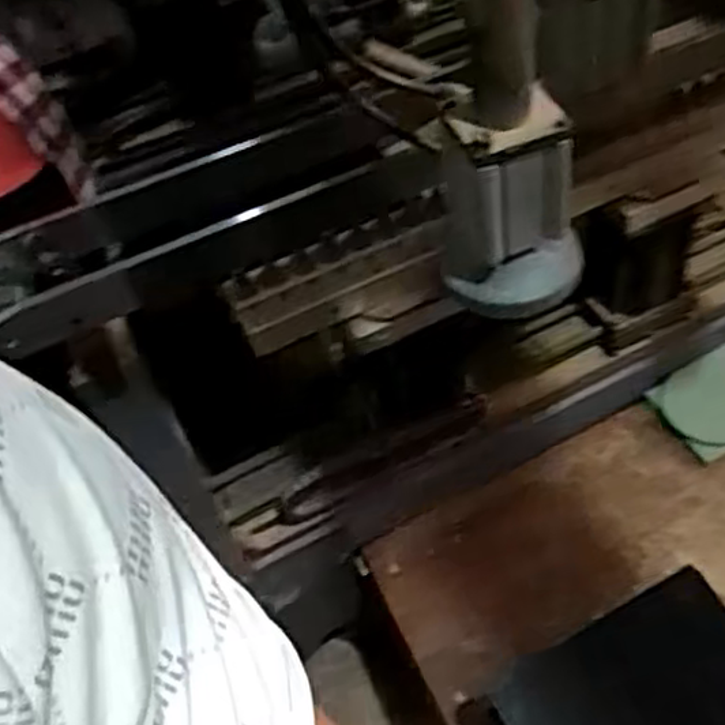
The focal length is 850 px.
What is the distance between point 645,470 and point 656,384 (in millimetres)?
145

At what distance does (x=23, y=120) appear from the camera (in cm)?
113.3

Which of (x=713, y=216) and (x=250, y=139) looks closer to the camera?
(x=250, y=139)

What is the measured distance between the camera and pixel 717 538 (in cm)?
113.1

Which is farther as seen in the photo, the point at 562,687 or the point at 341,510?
the point at 341,510

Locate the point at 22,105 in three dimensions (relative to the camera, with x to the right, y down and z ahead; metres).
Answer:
(-0.430, -0.332, 1.134)

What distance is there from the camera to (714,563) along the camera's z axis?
1.121 metres

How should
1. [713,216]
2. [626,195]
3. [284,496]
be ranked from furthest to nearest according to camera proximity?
[713,216] → [284,496] → [626,195]

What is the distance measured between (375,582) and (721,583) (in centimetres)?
46.7

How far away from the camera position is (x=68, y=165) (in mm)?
1151

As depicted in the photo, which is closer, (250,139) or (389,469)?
(250,139)

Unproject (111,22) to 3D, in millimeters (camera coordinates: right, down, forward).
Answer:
(-514, -708, 1800)

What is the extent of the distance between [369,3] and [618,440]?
73.8 centimetres

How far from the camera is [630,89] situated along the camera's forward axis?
0.653 m

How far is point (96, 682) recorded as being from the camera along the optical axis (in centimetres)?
18.3

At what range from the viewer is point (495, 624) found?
3.721ft

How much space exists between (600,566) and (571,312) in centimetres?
34.6

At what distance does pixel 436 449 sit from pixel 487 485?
0.145 metres

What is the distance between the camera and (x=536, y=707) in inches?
38.33

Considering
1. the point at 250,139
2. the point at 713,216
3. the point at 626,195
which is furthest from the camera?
the point at 713,216

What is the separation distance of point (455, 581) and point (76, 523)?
1.051 m

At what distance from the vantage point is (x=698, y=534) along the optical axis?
1.141 meters

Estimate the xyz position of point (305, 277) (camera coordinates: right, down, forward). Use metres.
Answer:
(-0.054, -0.087, 0.867)
